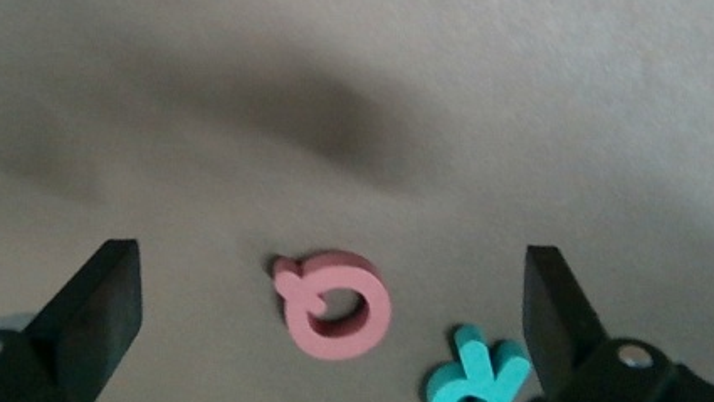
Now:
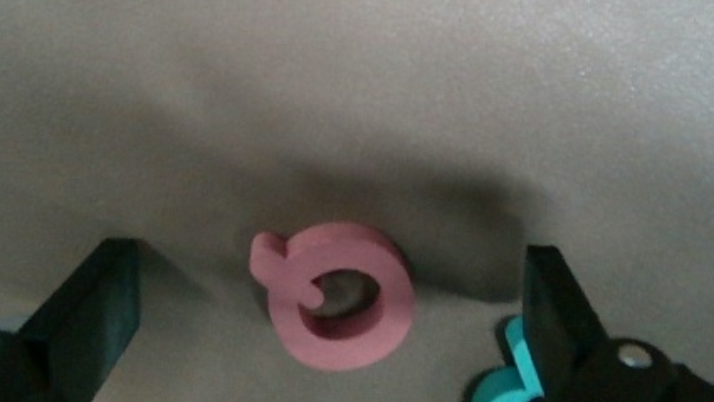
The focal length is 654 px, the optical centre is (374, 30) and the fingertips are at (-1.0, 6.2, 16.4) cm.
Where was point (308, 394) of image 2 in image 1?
[307, 377]
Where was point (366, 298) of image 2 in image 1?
[355, 308]
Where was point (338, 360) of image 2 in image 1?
[332, 352]
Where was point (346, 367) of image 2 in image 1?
[338, 358]
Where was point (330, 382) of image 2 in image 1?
[325, 369]
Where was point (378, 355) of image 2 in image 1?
[362, 350]
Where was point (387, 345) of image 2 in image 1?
[369, 343]
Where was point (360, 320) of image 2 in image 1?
[350, 324]
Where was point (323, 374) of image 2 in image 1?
[320, 362]
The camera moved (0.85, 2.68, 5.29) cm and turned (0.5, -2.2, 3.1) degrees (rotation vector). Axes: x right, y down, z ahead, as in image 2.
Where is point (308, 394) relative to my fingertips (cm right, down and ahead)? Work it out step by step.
Match in image 1: (307, 377)
Lens distortion: small
With the camera's turn undone = (307, 377) rotated by (-0.5, 2.2, -3.1) degrees = (351, 386)
Shift in x = 351 - 308 = 43 px
Pixels from centre = 351 - 374 = -23 px
Depth = (focal length * move right - pixels from centre * move ahead) / shift = (654 * 0.85 - (-23) * 5.29) / 43 = (555.9 - (-121.67)) / 43 = 677.57 / 43 = 15.8 cm
Right of the camera = (x - centre x) * depth / focal length = (308 - 374) * 15.8 / 654 = -1.6 cm
Down from the camera = (y - centre y) * depth / focal length = (394 - 30) * 15.8 / 654 = 8.8 cm
From the fingertips = (right, down, depth) - fingertips = (-1.6, 8.8, 15.8) - (-1.0, 6.2, 16.4) = (-0.6, 2.6, -0.6) cm
If I closed now, would that point be between the fingertips? no
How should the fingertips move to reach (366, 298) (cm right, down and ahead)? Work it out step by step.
Match in image 1: (355, 308)
Lens distortion: small
With the camera's turn undone = (355, 308) rotated by (-0.5, 2.2, -3.1) degrees = (395, 315)
Shift in x = 395 - 366 = 29 px
Pixels from centre = 395 - 374 = 21 px
Depth = (focal length * move right - pixels from centre * move ahead) / shift = (654 * 0.85 - 21 * 5.29) / 29 = (555.9 - 111.09) / 29 = 444.81 / 29 = 15.3 cm
Right of the camera = (x - centre x) * depth / focal length = (366 - 374) * 15.3 / 654 = -0.2 cm
Down from the camera = (y - centre y) * depth / focal length = (298 - 30) * 15.3 / 654 = 6.3 cm
From the fingertips = (right, down, depth) - fingertips = (-0.2, 6.3, 15.3) - (-1.0, 6.2, 16.4) = (0.8, 0.1, -1.1) cm
If I closed now, would that point be between the fingertips? yes
